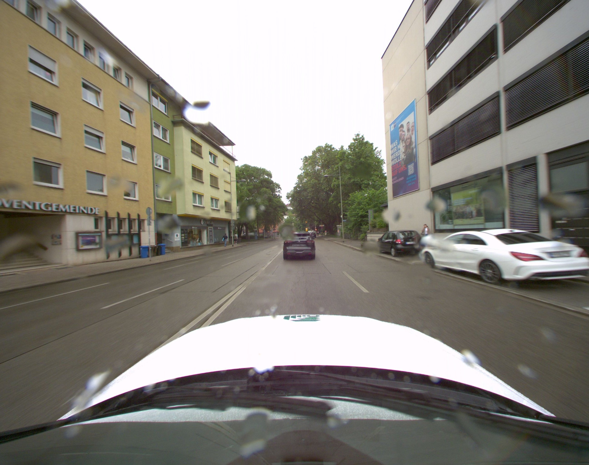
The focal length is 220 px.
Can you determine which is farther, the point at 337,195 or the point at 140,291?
the point at 337,195

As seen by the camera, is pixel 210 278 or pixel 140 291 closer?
pixel 140 291

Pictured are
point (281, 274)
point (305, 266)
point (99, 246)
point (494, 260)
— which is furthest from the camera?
point (99, 246)

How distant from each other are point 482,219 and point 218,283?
523 inches

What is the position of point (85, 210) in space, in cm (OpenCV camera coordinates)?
(-1333, -126, 1378)

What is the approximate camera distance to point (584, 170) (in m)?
7.50

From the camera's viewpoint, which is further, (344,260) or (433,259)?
(344,260)

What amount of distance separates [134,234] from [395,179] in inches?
881

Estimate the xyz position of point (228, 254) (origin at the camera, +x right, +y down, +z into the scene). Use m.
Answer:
(-5.75, 1.86, 17.97)

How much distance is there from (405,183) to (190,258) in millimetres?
18148

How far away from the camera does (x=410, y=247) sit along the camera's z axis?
1188cm

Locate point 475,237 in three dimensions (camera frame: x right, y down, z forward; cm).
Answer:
(510, 18, 638)

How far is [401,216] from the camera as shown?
63.1 ft

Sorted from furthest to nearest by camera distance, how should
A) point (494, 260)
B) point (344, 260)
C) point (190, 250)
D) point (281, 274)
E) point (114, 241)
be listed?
point (190, 250) > point (114, 241) > point (344, 260) > point (281, 274) > point (494, 260)

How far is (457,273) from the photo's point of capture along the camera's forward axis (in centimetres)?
731

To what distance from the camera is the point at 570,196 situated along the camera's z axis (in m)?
7.91

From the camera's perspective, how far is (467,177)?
1204cm

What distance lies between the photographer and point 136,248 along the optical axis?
17489 millimetres

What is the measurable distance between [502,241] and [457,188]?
34.0 feet

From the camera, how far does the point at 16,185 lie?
10.9 m

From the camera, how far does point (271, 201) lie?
4713cm

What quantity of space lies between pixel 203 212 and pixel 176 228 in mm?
3851

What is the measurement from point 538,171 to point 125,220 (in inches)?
949
